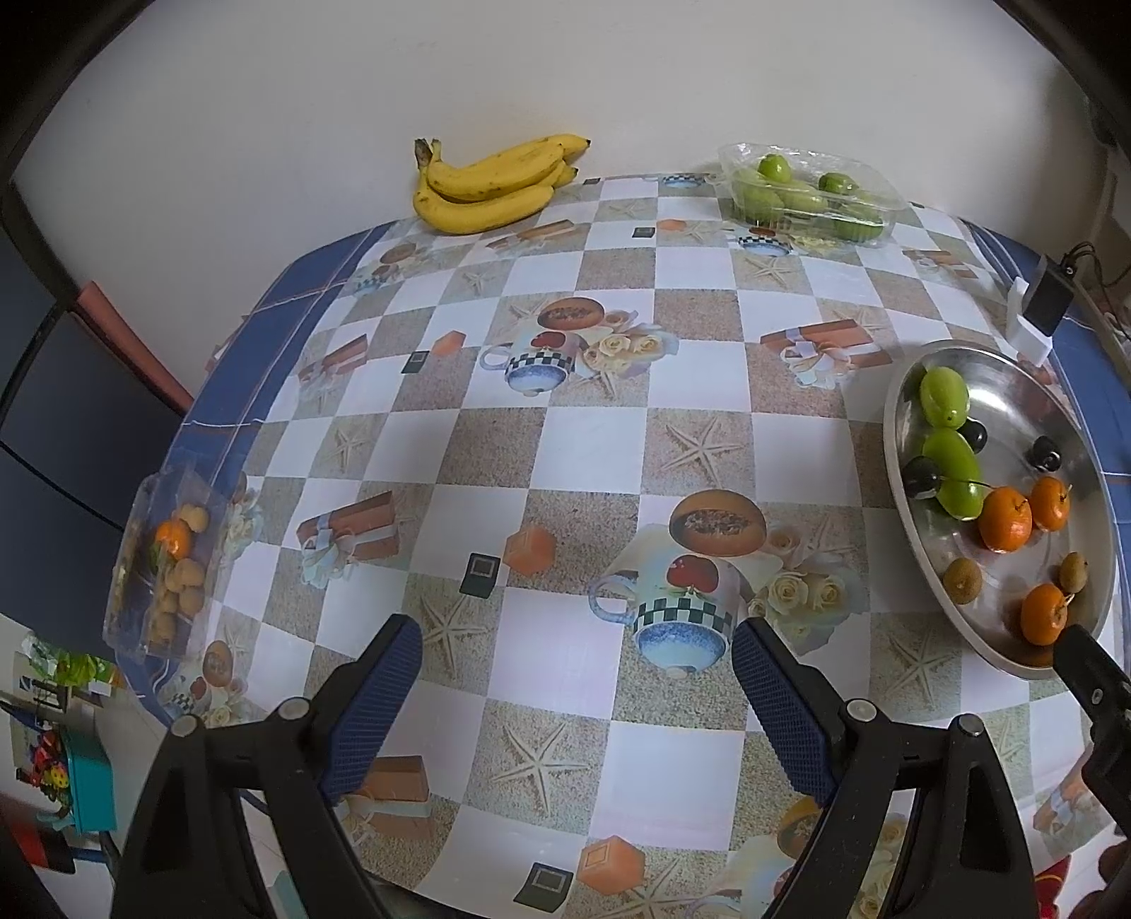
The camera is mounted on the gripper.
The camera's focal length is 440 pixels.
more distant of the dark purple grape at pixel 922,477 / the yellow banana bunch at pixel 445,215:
the yellow banana bunch
